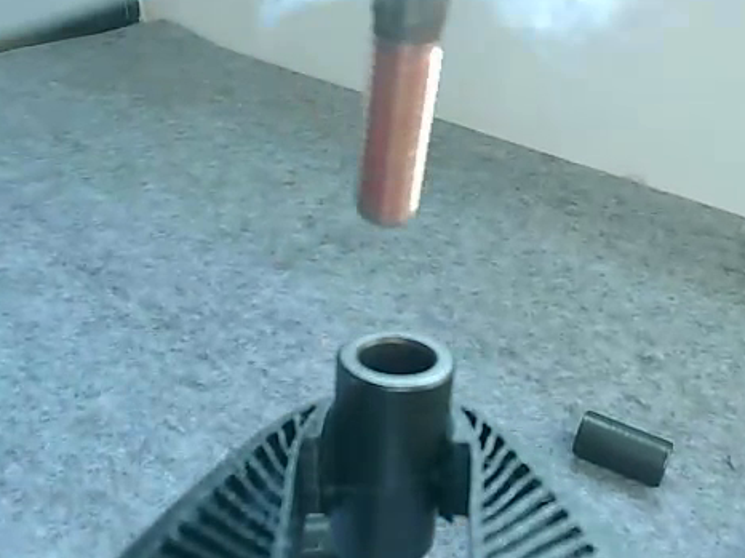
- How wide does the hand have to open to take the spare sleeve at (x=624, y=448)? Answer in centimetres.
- 1.9 cm.
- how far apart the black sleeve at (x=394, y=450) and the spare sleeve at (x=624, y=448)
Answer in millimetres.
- 177 mm.
